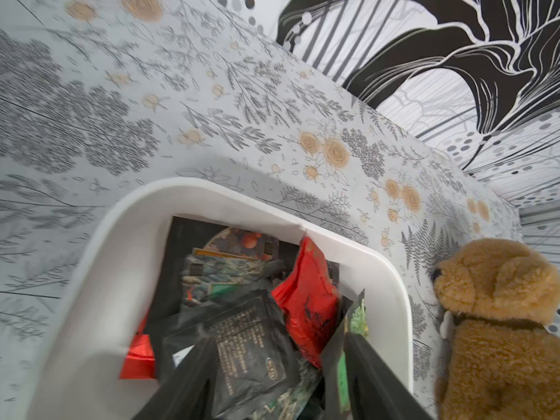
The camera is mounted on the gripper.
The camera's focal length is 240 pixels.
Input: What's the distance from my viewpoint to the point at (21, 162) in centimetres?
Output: 16.4
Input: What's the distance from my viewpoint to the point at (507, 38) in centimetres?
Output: 28.2
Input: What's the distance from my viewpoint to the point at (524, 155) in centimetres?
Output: 42.5
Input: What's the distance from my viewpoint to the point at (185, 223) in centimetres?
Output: 18.2
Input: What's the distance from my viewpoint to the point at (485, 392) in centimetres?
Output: 26.3
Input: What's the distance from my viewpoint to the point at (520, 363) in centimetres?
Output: 25.0
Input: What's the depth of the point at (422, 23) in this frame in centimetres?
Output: 28.1
